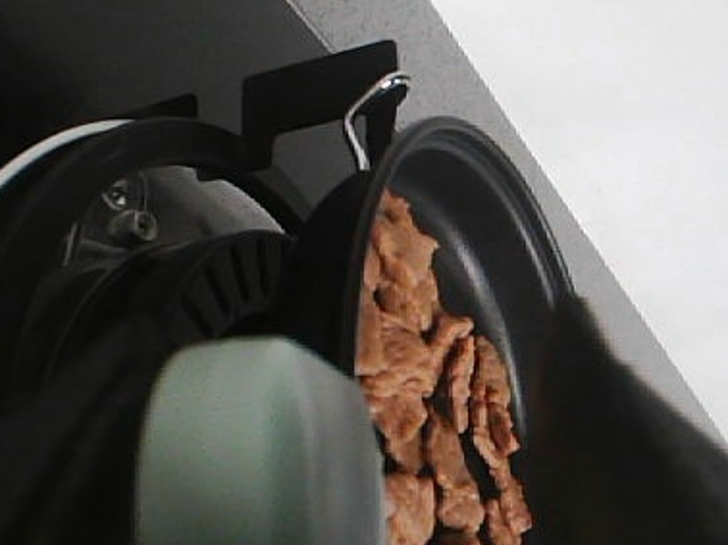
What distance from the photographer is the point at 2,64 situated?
0.740ft

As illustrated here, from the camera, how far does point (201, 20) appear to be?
302 millimetres

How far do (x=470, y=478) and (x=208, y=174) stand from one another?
4.24 inches

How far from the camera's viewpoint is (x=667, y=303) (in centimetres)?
75.2

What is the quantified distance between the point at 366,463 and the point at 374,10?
0.35 m

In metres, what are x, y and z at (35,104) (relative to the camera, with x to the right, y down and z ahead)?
(-0.081, -0.042, 0.233)

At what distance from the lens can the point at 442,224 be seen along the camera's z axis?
0.890ft

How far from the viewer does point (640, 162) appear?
23.02 inches

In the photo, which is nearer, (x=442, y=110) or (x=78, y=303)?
(x=78, y=303)

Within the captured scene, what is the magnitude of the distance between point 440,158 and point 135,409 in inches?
6.40

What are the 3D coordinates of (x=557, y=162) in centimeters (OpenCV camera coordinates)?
(12.3, -7.0, 59.4)

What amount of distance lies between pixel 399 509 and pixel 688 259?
0.53 meters

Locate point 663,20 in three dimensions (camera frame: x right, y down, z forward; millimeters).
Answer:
(152, -128, 470)

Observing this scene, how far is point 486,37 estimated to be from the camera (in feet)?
1.62

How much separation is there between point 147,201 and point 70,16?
5.5cm

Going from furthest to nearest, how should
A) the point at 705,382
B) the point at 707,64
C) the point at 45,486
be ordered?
the point at 705,382
the point at 707,64
the point at 45,486

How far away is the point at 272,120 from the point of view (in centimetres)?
26.9

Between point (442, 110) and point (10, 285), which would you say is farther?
point (442, 110)

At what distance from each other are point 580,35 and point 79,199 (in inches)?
13.50

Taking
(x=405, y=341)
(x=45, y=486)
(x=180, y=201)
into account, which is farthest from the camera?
(x=180, y=201)

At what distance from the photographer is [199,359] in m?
0.10

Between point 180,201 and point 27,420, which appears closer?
point 27,420

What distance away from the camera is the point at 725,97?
52.0cm
